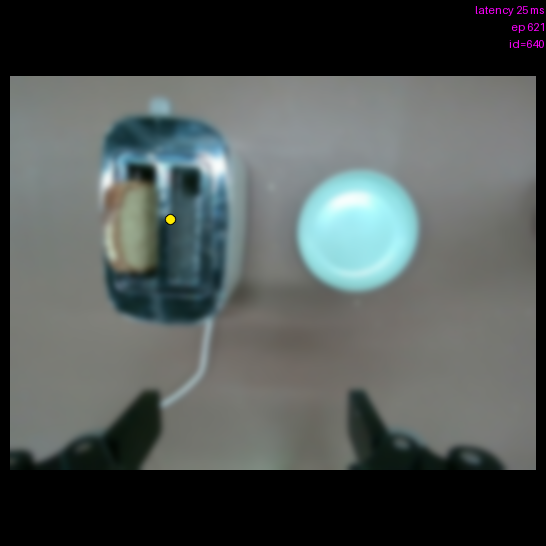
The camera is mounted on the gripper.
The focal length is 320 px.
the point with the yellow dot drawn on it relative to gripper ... left 4.5 inches, then up 4.4 inches, then forward 8.7 inches
